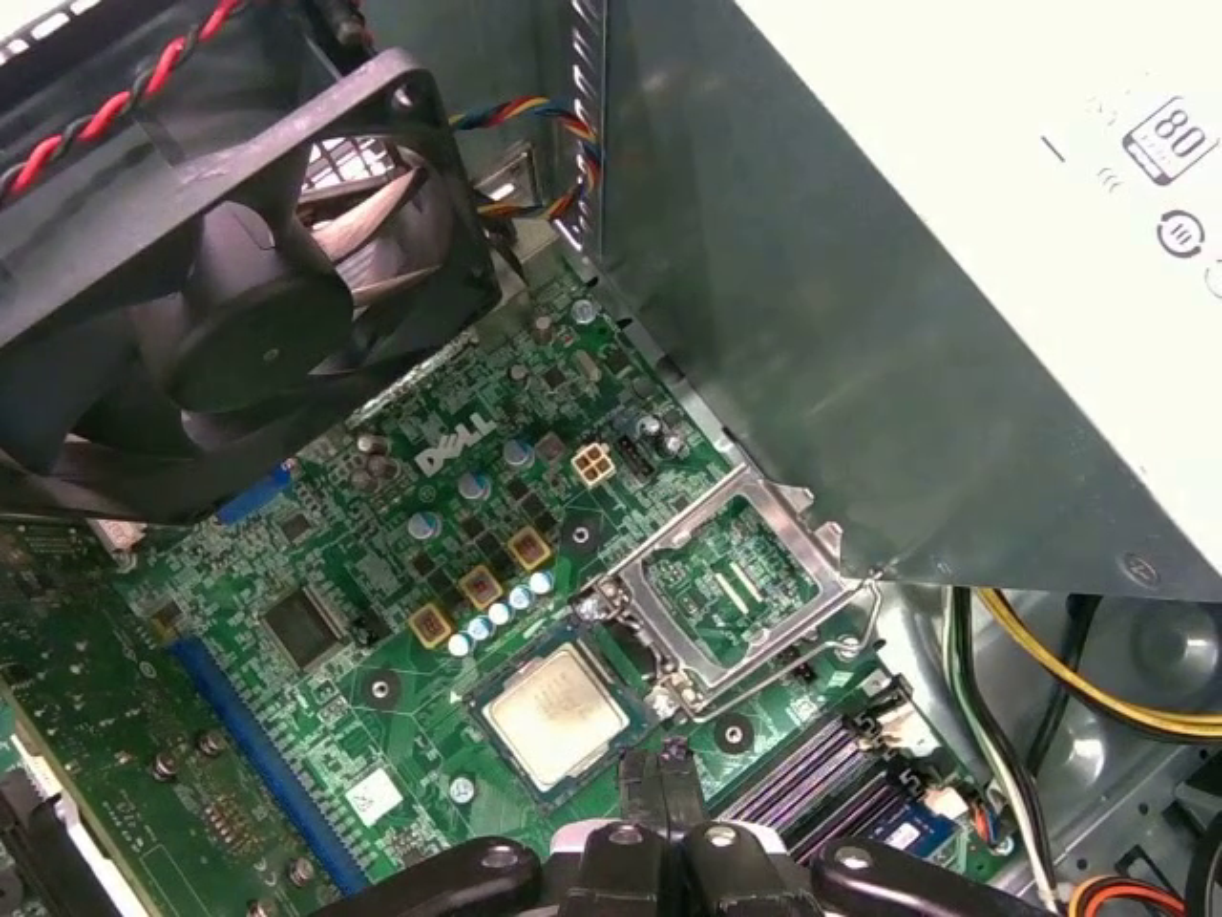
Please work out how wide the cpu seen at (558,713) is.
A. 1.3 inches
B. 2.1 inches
A
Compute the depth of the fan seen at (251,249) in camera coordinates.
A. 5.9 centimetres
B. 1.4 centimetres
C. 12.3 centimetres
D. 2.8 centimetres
C
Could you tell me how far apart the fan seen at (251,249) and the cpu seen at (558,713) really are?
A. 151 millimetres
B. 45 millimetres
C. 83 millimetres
A
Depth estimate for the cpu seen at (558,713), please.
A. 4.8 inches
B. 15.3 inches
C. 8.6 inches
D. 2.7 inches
C
